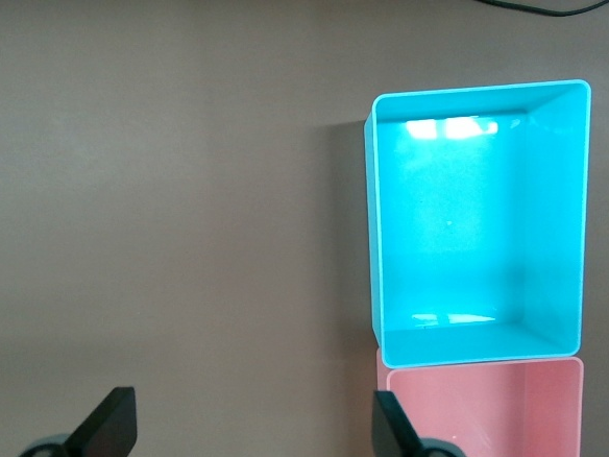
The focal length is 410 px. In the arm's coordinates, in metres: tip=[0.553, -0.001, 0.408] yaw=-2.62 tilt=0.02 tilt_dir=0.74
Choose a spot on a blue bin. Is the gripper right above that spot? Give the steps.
Blue bin: at (373, 209)
Going straight down, the gripper lands at: (280, 259)
Offset right in the picture ≈ 0.120 m
Offset up in the picture ≈ 0.071 m
Picture right, in the arm's axes = (cos(yaw), sin(yaw)) = (cos(-2.62), sin(-2.62)) = (-0.867, -0.498)
Picture up, in the arm's axes = (-sin(yaw), cos(yaw)) = (0.498, -0.867)
Move = offset right × picture right + offset up × picture up = 0.120 × (-0.867, -0.498) + 0.071 × (0.498, -0.867) = (-0.069, -0.121) m
Target = tip + move = (0.553, -0.001) + (-0.069, -0.121) = (0.484, -0.122) m
Distance to move = √((-0.069)² + (-0.121)²) = 0.139 m
Lined up (within 0.02 m)? 0.139 ≥ 0.02, so no
